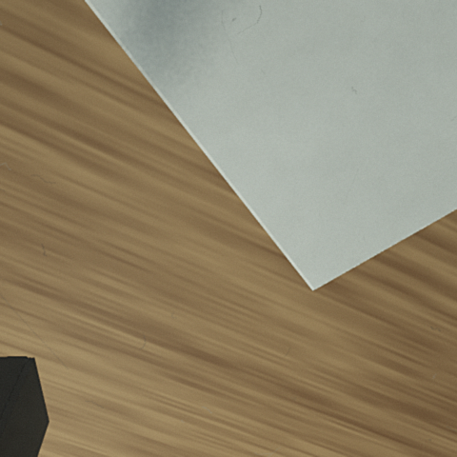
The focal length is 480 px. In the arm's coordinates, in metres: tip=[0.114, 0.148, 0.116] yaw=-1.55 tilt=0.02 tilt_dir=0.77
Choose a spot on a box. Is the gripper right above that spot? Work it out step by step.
Box: pixel (331, 109)
Spot straight below the gripper: (237, 203)
Gap right in the picture ≈ 0.015 m
Gap up in the picture ≈ 0.039 m
Picture right, in the arm's axes = (cos(yaw), sin(yaw)) = (cos(-1.55), sin(-1.55)) = (0.021, -1.000)
Picture up, in the arm's axes = (-sin(yaw), cos(yaw)) = (1.000, 0.021)
Move = gap right · picture right + gap up · picture up = 0.015 · (0.021, -1.000) + 0.039 · (1.000, 0.021) = (0.039, -0.014) m
Goal = tip + move = (0.114, 0.148) + (0.039, -0.014) = (0.153, 0.134) m
Length of the move = √(0.039² + (-0.014)²) = 0.041 m
Lined up (within 0.02 m)? 0.041 ≥ 0.02, so no
